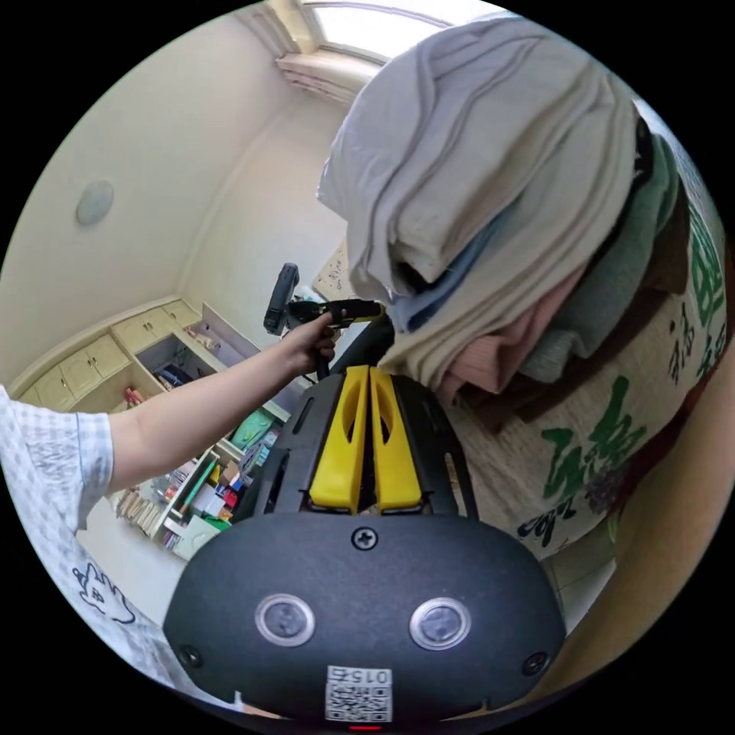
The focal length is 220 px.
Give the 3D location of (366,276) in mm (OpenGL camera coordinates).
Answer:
(-2, 78, -158)

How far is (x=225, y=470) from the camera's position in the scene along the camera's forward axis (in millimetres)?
2141

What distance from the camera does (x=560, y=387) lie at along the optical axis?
0.13 m

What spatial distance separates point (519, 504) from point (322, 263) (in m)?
3.08

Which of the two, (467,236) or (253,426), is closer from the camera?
(467,236)

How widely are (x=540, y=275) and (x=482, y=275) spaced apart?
0.04m

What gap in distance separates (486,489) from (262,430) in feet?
10.46

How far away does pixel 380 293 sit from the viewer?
17.5 centimetres

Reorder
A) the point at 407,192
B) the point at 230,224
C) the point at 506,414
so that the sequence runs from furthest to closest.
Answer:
the point at 230,224 > the point at 506,414 > the point at 407,192

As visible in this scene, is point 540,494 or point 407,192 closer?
point 407,192

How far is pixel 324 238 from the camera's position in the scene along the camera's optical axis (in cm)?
249.4

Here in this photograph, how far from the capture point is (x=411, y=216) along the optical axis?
102 millimetres

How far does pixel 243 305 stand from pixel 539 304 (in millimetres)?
3695

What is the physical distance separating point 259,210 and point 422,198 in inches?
137.61

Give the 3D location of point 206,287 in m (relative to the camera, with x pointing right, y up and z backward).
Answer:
(-2.703, 1.484, -2.820)

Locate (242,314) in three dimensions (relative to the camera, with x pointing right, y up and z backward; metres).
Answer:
(-2.025, 1.001, -3.035)

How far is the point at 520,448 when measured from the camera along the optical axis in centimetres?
15.5

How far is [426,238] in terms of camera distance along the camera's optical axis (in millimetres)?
105

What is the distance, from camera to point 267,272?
2.73m

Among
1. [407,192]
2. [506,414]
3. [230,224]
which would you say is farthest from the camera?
[230,224]

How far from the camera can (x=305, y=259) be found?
263.6cm

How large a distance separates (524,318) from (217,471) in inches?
128.28
